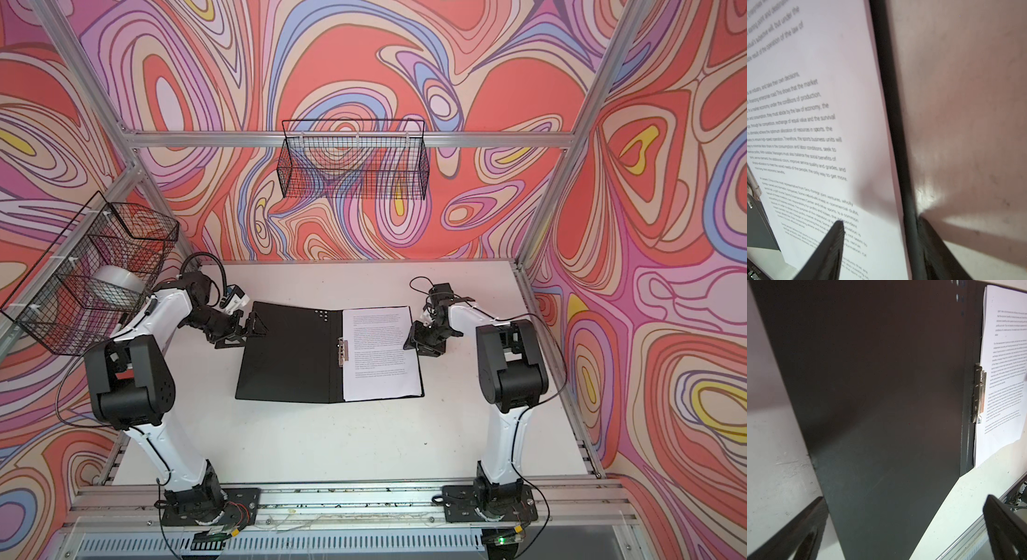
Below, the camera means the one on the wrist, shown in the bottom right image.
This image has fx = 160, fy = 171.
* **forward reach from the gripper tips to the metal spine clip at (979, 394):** 19.3 cm
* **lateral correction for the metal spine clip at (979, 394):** right
